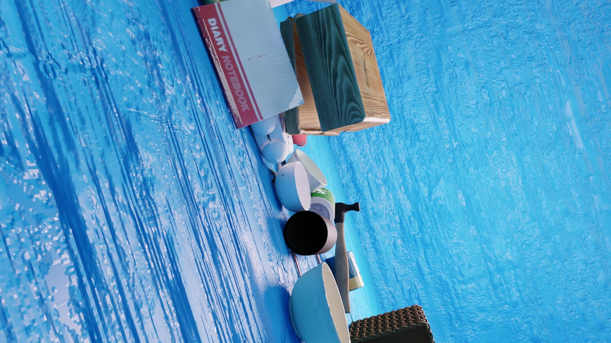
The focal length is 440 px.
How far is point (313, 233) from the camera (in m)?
0.887
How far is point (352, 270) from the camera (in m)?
1.238
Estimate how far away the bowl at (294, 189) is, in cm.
91.1
